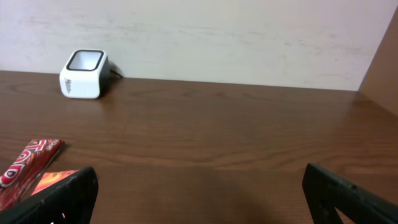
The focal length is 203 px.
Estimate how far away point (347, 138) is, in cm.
40.4
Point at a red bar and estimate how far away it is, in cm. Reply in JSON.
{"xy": [28, 165], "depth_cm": 26.0}
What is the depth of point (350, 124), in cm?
44.9
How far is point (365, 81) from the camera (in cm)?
59.9
